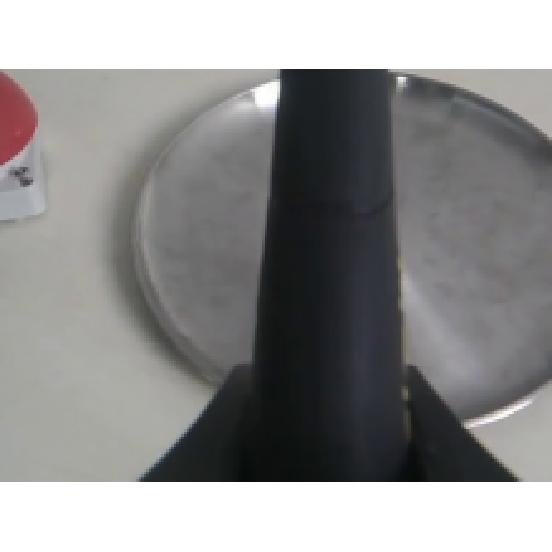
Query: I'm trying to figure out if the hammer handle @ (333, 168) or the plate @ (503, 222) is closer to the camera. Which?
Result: the hammer handle
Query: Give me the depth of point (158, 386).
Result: 32.7 cm
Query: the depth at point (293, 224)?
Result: 9.0 cm
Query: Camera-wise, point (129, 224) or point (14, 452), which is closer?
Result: point (14, 452)
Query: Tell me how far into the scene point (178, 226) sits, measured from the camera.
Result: 37.7 cm
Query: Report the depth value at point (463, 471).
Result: 7.7 cm
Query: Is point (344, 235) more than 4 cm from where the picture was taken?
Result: yes
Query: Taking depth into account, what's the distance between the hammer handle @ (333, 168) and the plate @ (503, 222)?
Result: 31.5 cm
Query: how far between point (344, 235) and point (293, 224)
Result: 0.7 cm
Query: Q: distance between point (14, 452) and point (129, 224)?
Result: 13.5 cm
